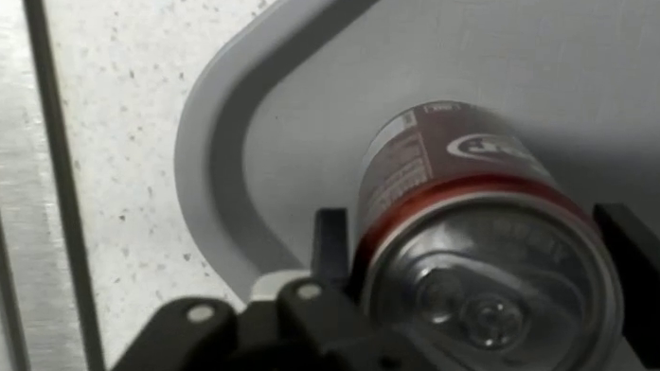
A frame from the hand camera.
Of the two, the spot at column 462, row 292 and the spot at column 409, row 343, which one is farther back?
[A] the spot at column 409, row 343
[B] the spot at column 462, row 292
B
Quick one: depth of the spot at column 531, row 351?
[A] 5.6 inches
[B] 12.0 inches
A
What distance separates the spot at column 331, row 116 from the camera?
[A] 1.6 inches
[B] 9.3 inches
[C] 5.2 inches
[D] 2.9 inches
B
